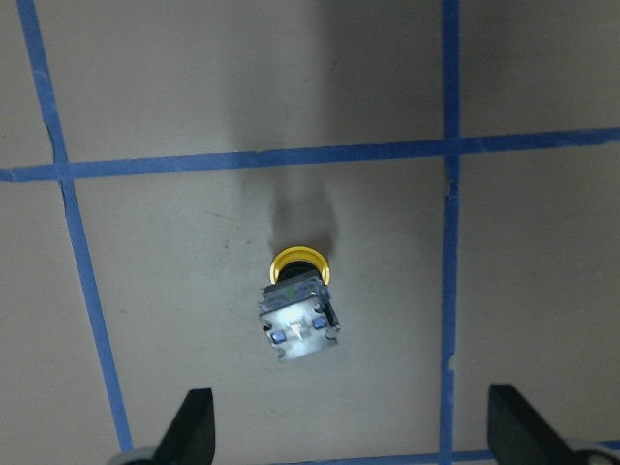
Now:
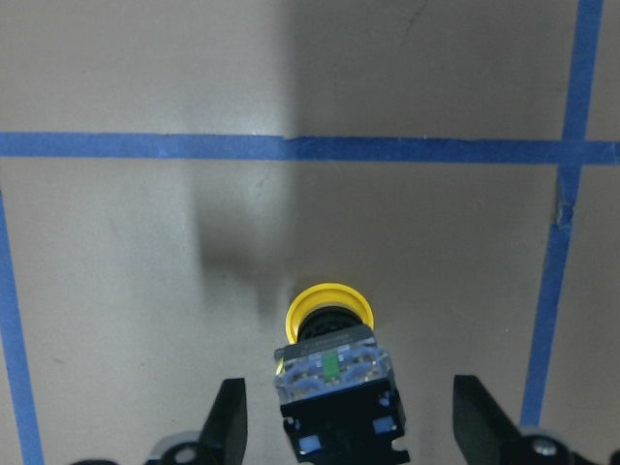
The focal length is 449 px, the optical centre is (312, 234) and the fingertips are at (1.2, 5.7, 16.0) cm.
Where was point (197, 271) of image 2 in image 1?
[208, 244]
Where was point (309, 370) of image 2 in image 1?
[278, 296]
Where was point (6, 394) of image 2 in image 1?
[90, 335]
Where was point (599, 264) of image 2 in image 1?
[481, 221]
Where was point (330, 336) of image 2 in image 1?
[293, 278]
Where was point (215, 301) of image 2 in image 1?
[222, 264]
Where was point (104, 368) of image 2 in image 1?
[153, 314]
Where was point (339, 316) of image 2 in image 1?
[300, 266]
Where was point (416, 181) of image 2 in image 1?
[347, 174]
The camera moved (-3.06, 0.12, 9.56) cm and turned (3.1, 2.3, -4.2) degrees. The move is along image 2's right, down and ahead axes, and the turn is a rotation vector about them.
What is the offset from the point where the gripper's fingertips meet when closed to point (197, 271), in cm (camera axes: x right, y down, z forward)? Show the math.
Same point in image 1: (208, 244)
Lens distortion: small, but the shift is too small to rely on once the turn is undone
Depth ≈ 19.7 cm
Right of the camera = (x − centre x) × depth / focal length = (197 − 312) × 19.7 / 449 = -5.0 cm
Down from the camera = (y − centre y) × depth / focal length = (271 − 234) × 19.7 / 449 = 1.6 cm
Offset = (right, down, depth) − fingertips = (-5.0, 1.6, 19.7) − (1.2, 5.7, 16.0) = (-6.2, -4.1, 3.7) cm
Between the fingers? no
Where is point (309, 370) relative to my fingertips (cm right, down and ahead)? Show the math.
Same point in image 1: (278, 296)
Lens distortion: small
Without the rotation = (278, 296) rotated by (-3.1, -2.3, 4.2) degrees = (254, 318)
Parallax in x = 254 − 309 = -55 px
Pixels from centre = 254 − 312 = -58 px
Depth = (focal length × move right − pixels from centre × move ahead) / parallax = (449 × (-3.06) − (-58) × 9.56) / (-55) = (-1373.94 − (-554.48)) / (-55) = -819.46 / (-55) = 14.9 cm
Right of the camera = (x − centre x) × depth / focal length = (309 − 312) × 14.9 / 449 = -0.1 cm
Down from the camera = (y − centre y) × depth / focal length = (370 − 234) × 14.9 / 449 = 4.5 cm
Offset = (right, down, depth) − fingertips = (-0.1, 4.5, 14.9) − (1.2, 5.7, 16.0) = (-1.3, -1.2, -1.1) cm
Between the fingers? maybe
